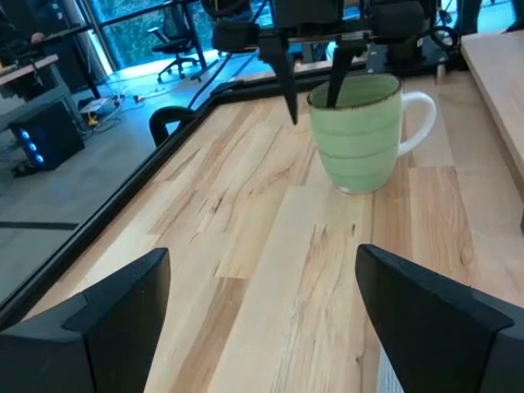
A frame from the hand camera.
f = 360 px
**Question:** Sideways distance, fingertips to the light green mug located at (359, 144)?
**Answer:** right 110 mm

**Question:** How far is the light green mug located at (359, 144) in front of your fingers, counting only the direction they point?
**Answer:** 227 mm

